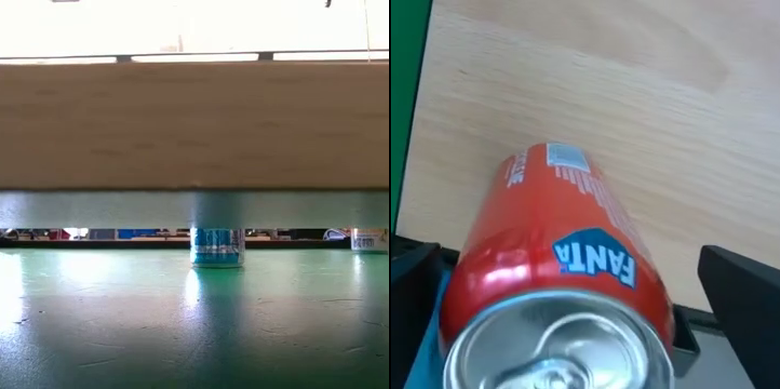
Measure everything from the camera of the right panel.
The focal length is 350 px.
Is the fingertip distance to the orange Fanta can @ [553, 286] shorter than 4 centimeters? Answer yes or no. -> Yes.
